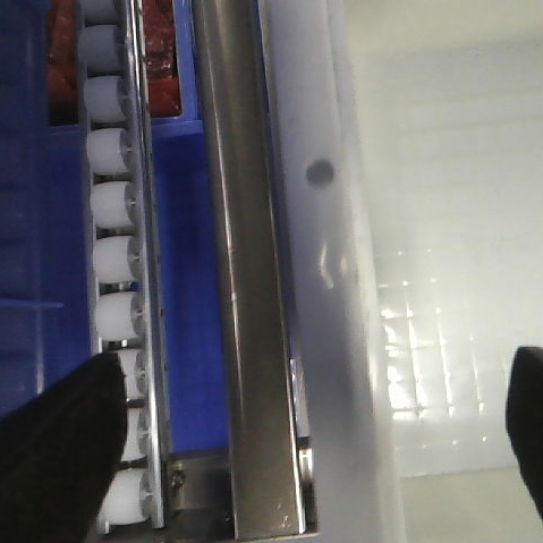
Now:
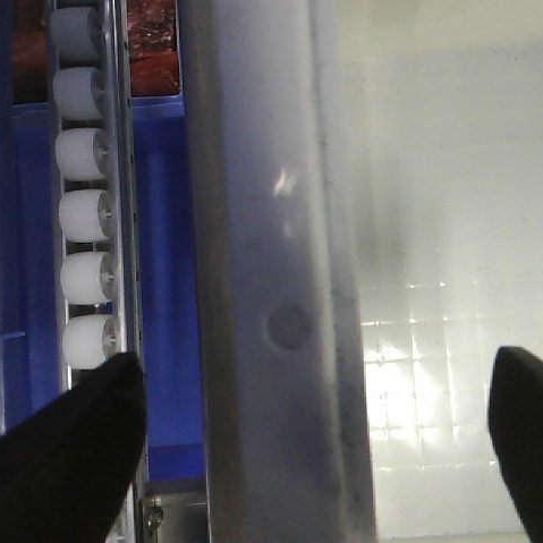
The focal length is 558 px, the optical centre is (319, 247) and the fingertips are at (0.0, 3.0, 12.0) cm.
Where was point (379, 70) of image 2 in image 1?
[366, 70]
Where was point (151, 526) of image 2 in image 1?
[174, 486]
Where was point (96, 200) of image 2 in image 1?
[122, 190]
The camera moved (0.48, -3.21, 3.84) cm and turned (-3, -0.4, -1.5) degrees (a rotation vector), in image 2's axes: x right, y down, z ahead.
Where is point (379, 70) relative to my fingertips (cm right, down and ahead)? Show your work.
In image 1: (366, 70)
Lens distortion: small
Corrected for the turn = (366, 70) rotated by (3, 0.4, 1.5) degrees = (376, 39)
Parallax in y = 39 - 70 = -31 px
Pixels from centre = 39 - 247 = -208 px
Depth = (focal length × move down - pixels from centre × move ahead) / parallax = (558 × (-3.21) - (-208) × 3.84) / (-31) = (-1791.18 - (-798.72)) / (-31) = -992.46 / (-31) = 32.0 cm
Right of the camera = (x - centre x) × depth / focal length = (379 - 319) × 32.0 / 558 = 3.4 cm
Down from the camera = (y - centre y) × depth / focal length = (70 - 247) × 32.0 / 558 = -10.2 cm
From the fingertips = (right, down, depth) - fingertips = (3.4, -10.2, 32.0) - (0.0, 3.0, 12.0) = (3.4, -13.2, 20.0) cm
Between the fingers? no
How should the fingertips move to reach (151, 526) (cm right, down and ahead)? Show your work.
In image 1: (174, 486)
Lens distortion: small
Corrected for the turn = (174, 486) rotated by (3, 0.4, 1.5) degrees = (175, 448)
Parallax in y = 448 - 526 = -78 px
Pixels from centre = 448 - 247 = 201 px
Depth = (focal length × move down - pixels from centre × move ahead) / parallax = (558 × (-3.21) - 201 × 3.84) / (-78) = (-1791.18 - 771.84) / (-78) = -2563.02 / (-78) = 32.9 cm
Right of the camera ≈ -9.7 cm
Down from the camera ≈ 16.3 cm
From the fingertips = (right, down, depth) - fingertips = (-9.7, 16.3, 32.9) - (0.0, 3.0, 12.0) = (-9.7, 13.3, 20.9) cm
Between the fingers? no
